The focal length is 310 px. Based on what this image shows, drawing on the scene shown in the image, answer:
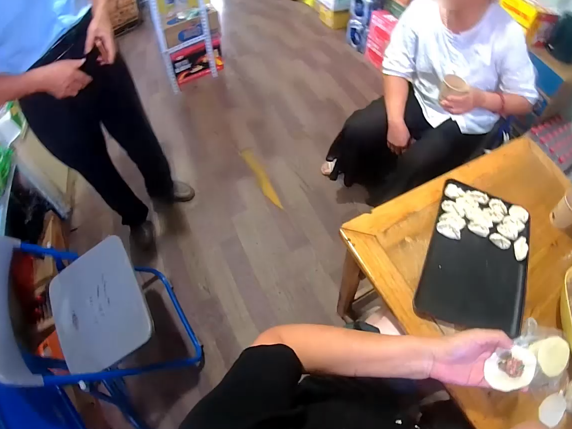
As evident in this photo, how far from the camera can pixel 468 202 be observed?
1.848 ft

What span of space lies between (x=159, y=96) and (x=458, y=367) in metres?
2.204

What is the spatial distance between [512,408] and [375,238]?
43.7 cm

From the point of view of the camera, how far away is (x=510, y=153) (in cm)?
66.2

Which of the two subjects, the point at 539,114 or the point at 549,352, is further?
the point at 539,114

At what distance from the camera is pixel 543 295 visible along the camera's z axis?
0.456 m

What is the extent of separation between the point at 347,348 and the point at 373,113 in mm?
832

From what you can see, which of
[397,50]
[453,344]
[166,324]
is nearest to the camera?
[453,344]

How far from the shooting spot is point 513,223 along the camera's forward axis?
1.728 ft

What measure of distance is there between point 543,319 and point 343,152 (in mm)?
858

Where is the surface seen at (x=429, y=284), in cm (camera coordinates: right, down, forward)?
(26.2, 13.2, 51.6)

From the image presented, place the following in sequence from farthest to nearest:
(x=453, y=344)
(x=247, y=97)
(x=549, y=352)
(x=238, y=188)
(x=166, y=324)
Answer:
(x=247, y=97)
(x=238, y=188)
(x=166, y=324)
(x=549, y=352)
(x=453, y=344)

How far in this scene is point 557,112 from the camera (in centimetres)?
100.6

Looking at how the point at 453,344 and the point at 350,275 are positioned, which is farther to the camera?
the point at 350,275

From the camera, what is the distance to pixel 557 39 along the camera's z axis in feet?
2.524

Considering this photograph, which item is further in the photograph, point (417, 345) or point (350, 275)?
point (350, 275)

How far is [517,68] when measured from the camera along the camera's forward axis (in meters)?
0.634

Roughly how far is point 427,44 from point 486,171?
466mm

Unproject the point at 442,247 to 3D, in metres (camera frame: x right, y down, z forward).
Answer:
(0.302, 0.064, 0.542)

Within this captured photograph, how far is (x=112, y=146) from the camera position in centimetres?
104.9

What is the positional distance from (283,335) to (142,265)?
108.8cm

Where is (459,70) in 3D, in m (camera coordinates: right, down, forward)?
(0.504, -0.456, 0.757)

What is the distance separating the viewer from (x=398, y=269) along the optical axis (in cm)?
53.1
